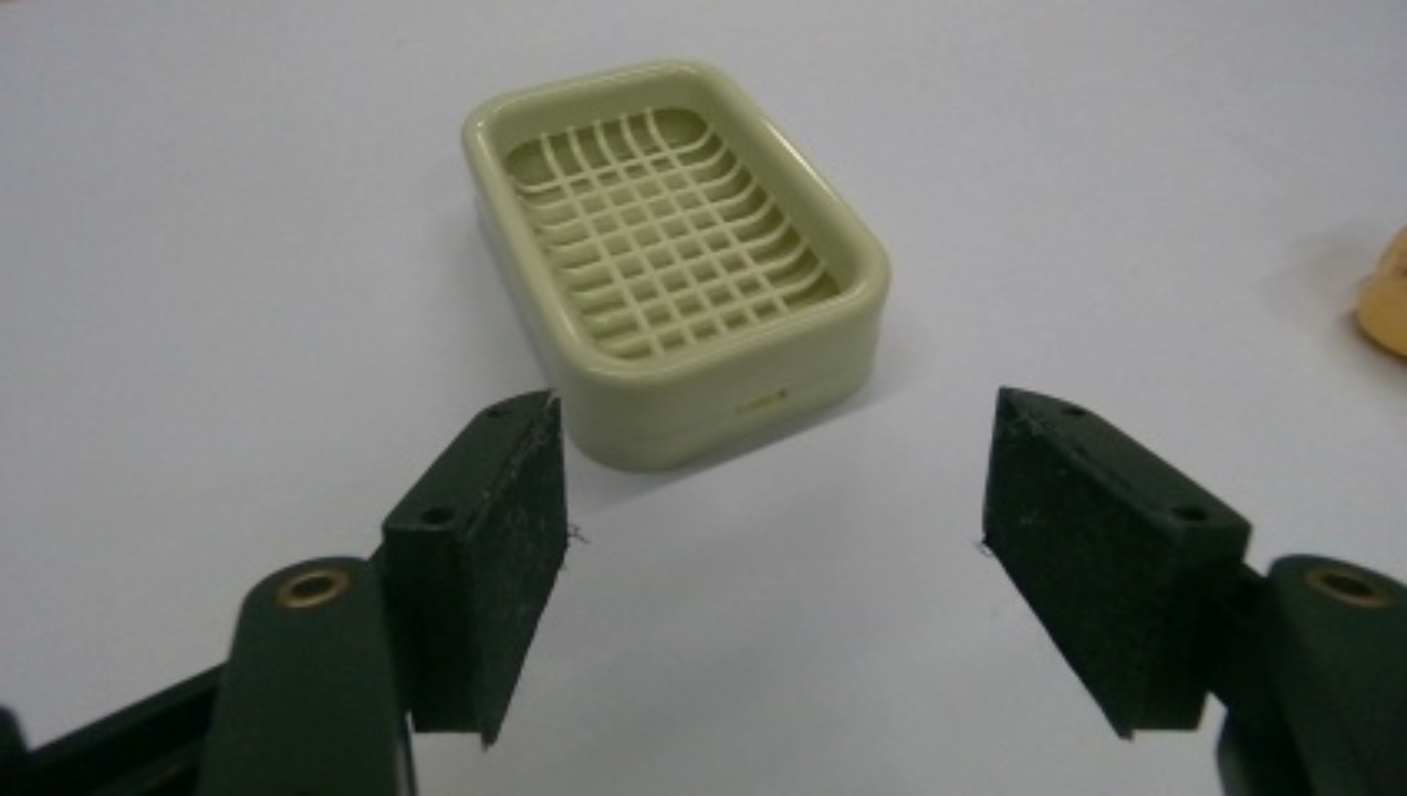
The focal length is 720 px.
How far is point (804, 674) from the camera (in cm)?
14.8
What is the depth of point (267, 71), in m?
0.28
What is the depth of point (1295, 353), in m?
0.20
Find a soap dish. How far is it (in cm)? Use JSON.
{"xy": [671, 250], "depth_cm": 19.9}
